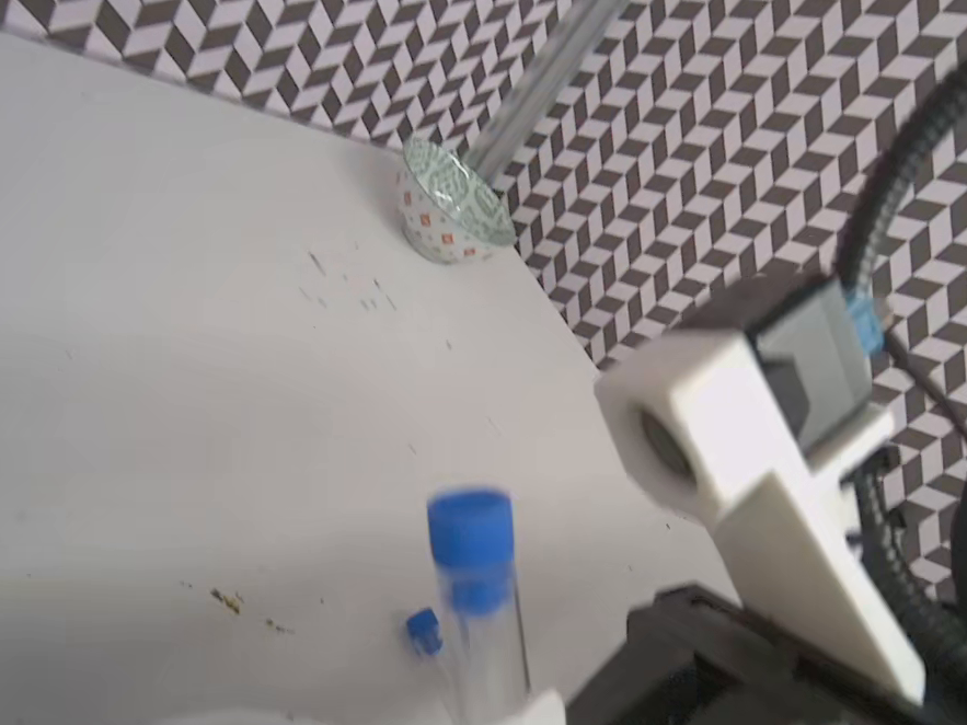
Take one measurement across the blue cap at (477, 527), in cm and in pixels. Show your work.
True size ≈ 1.6 cm
Opposite edges: (429, 531), (511, 525)
Size in pixels = sqrt((511 - 429)^2 + (531 - 525)^2) = 82 px
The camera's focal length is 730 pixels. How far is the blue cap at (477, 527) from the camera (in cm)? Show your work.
Distance from the camera = focal length * true size / size in pixels = 730 * 1.6 / 82 = 14.2 cm
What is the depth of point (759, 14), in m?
0.711
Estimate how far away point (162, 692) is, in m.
0.291
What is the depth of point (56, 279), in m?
0.375
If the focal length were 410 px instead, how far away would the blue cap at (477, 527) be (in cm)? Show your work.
Distance from the camera = focal length * true size / size in pixels = 410 * 1.6 / 82 = 8.0 cm
